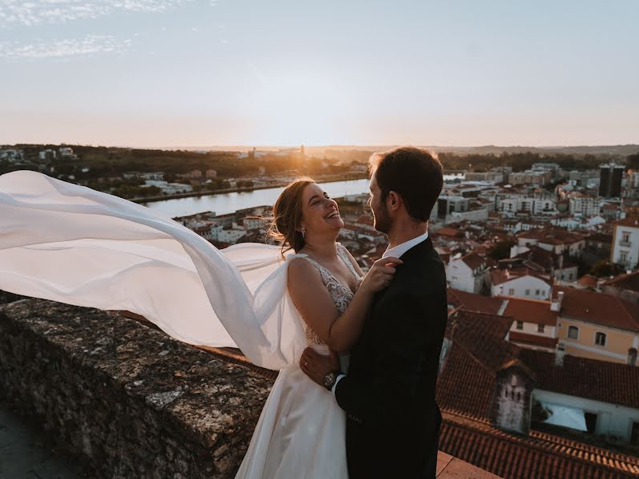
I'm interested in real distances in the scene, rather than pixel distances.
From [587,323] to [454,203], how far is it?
54.5 m

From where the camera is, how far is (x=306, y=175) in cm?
215

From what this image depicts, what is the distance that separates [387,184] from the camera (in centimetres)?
147

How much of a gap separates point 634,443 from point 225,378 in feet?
61.8

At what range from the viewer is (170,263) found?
199 cm

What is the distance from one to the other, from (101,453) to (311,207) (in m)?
1.37

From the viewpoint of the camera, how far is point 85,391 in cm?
210

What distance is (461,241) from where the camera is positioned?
4697 centimetres

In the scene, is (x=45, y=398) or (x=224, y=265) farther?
(x=45, y=398)

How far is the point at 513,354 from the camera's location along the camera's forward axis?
1736cm

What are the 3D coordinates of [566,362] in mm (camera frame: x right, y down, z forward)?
(9206, 4596, 18853)

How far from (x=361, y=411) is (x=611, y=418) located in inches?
762

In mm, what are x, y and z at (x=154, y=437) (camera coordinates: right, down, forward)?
(-605, 725, 1824)

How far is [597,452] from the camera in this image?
9557 millimetres

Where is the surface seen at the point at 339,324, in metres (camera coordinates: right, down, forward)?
(0.06, 0.27, 1.57)

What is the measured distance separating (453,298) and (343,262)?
2395 centimetres

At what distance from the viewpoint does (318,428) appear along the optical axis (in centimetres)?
158

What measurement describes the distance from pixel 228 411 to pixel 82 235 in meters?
0.81

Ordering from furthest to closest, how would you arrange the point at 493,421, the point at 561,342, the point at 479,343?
1. the point at 561,342
2. the point at 479,343
3. the point at 493,421

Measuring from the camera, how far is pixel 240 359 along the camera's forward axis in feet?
16.0

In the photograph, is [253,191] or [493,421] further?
[253,191]

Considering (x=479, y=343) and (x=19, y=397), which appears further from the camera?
(x=479, y=343)

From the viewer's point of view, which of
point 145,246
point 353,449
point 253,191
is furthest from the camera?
point 253,191
